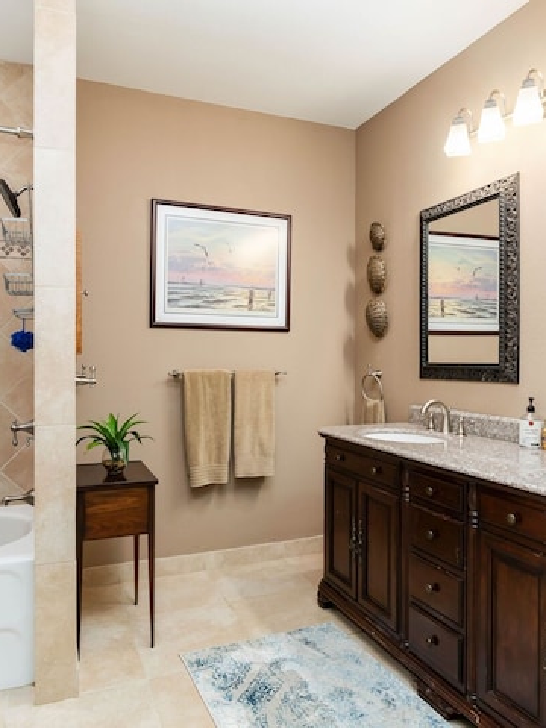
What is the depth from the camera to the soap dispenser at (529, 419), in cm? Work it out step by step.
Edges: (533, 397), (528, 448)
Physical size across the view ≈ 20.3 cm
Apparent size = sqrt((533 - 528)^2 + (448 - 397)^2) = 51 px
Focal length ≈ 520 px
Depth = focal length * physical size / apparent size = 520 * 20.3 / 51 = 207.0 cm
